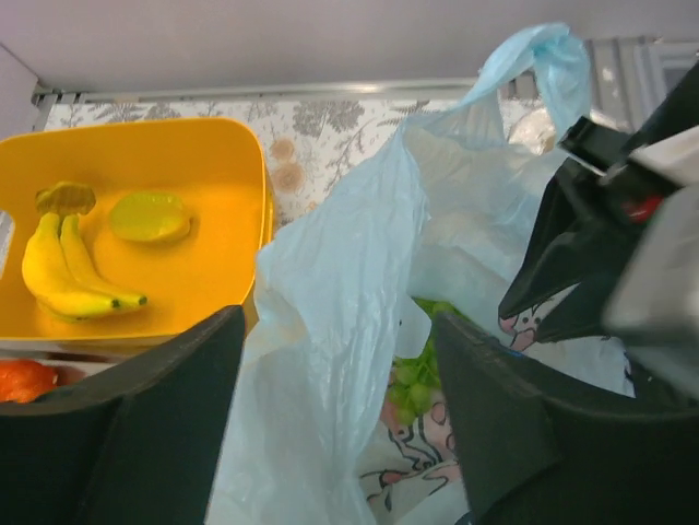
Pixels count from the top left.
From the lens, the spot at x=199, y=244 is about 49.3 centimetres away.
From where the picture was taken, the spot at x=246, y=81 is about 59.2 centimetres away.
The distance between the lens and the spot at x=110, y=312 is 39.4 centimetres.
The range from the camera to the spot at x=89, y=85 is 62.1 centimetres.
